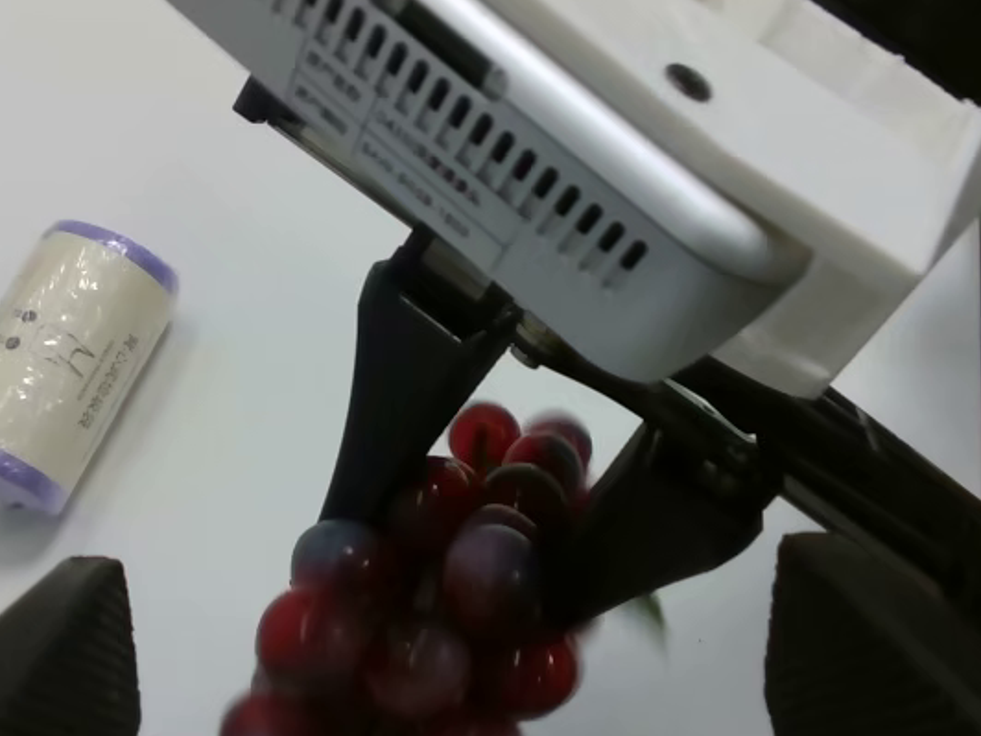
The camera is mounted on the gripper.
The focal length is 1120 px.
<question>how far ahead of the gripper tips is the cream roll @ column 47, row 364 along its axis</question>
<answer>327 millimeters</answer>
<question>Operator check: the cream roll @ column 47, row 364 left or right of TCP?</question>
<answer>left</answer>
